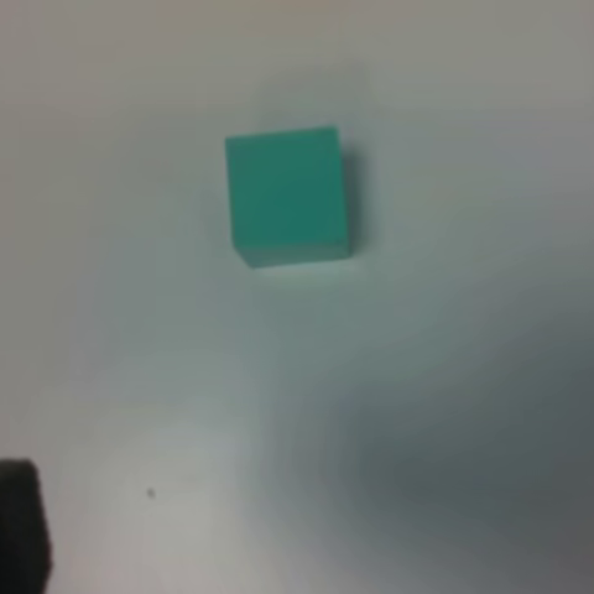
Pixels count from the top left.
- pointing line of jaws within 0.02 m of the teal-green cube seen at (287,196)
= Yes
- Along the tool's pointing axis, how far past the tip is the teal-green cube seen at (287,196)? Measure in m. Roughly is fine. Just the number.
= 0.16
